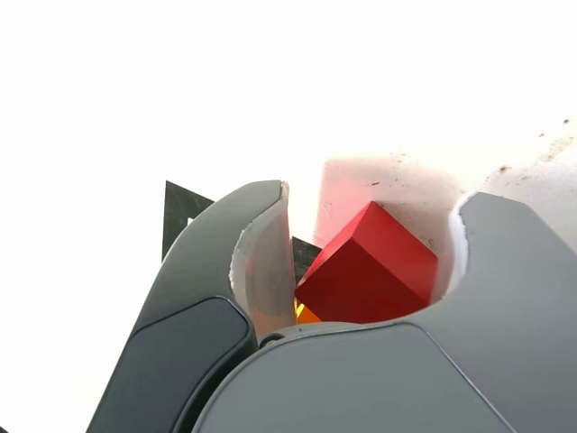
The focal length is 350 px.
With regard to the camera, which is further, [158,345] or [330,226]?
[330,226]

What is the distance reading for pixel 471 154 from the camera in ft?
0.45

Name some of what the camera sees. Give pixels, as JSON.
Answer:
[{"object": "red cube", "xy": [364, 265]}, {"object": "yellow cube", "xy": [305, 314]}]

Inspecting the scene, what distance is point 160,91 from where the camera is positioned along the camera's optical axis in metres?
0.19

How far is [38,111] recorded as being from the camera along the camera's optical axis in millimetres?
233

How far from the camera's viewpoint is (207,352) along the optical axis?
0.209 ft

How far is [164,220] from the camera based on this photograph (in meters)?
0.22

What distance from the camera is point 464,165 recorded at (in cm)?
14.0

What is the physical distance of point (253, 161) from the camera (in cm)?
18.0

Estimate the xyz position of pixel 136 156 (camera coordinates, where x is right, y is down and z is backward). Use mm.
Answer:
(-90, -36, -212)

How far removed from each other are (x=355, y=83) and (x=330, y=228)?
6.9 centimetres

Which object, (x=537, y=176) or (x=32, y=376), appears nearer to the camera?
(x=537, y=176)

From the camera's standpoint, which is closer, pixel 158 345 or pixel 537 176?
pixel 158 345

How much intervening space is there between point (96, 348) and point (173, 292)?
31.6 cm

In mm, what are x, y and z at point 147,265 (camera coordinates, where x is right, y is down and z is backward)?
(-98, 34, -248)

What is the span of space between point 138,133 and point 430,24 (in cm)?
16.0

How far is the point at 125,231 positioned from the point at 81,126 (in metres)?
0.07

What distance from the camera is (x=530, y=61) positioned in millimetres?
119
